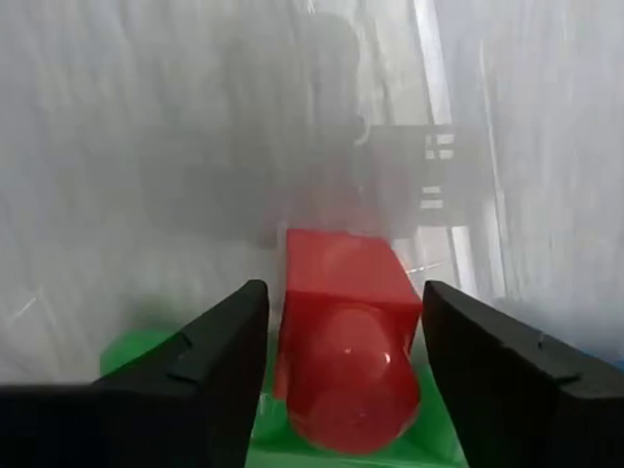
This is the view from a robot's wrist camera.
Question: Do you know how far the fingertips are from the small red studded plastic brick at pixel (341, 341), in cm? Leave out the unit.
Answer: 2.2

